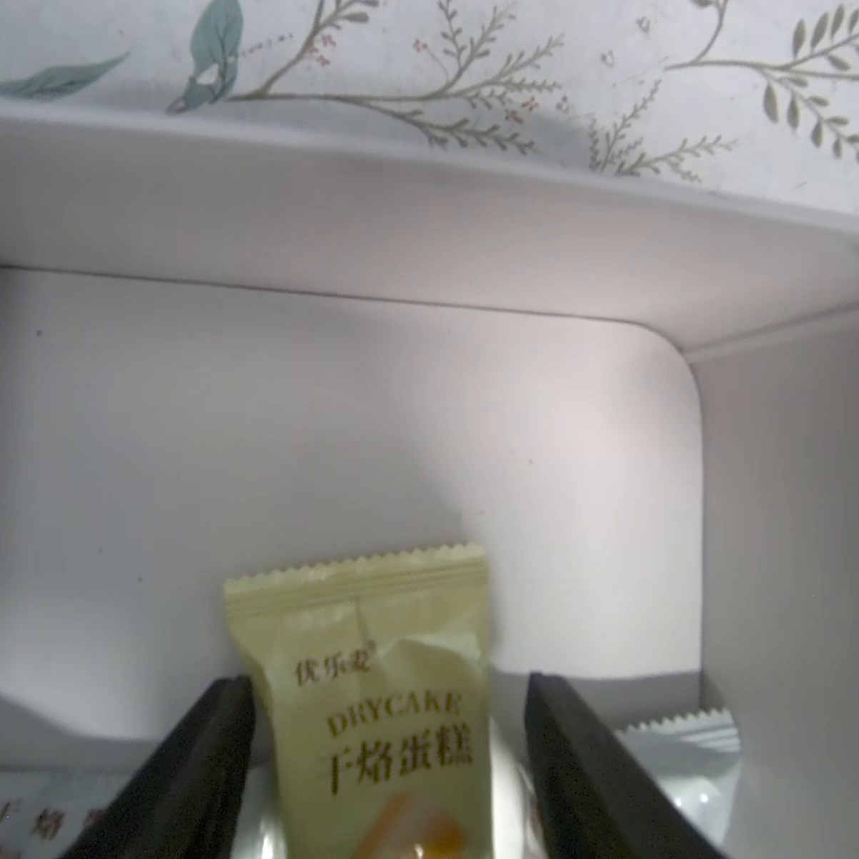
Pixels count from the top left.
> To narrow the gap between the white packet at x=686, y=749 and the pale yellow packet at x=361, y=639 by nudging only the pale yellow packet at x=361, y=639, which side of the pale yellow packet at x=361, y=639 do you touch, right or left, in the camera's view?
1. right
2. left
2
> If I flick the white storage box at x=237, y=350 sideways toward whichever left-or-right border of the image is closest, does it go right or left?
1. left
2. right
1
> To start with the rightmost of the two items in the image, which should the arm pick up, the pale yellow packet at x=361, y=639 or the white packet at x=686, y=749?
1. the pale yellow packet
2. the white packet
2
